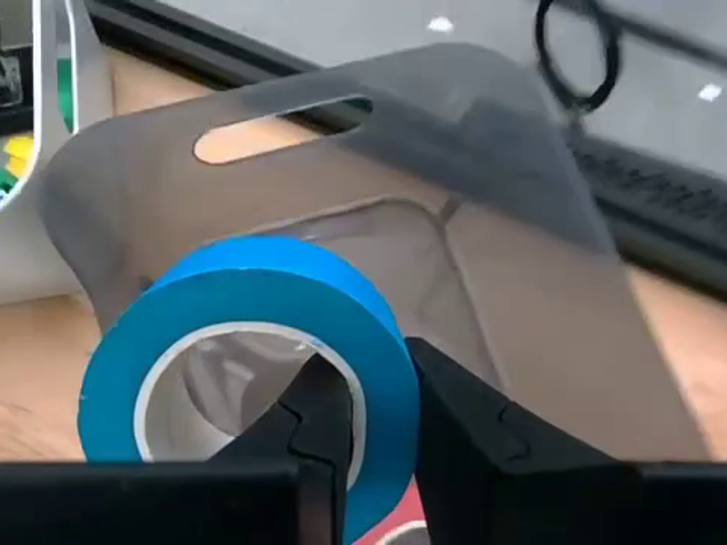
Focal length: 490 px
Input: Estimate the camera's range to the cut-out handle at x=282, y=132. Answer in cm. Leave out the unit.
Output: 22.3
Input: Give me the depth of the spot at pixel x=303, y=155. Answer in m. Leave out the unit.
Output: 0.217
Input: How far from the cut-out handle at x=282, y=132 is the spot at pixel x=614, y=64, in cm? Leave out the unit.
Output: 106.8
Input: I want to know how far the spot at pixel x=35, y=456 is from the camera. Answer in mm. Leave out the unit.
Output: 172
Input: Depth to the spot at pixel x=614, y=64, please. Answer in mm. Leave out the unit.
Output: 1059
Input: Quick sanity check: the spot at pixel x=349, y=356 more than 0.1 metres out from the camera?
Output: Nope
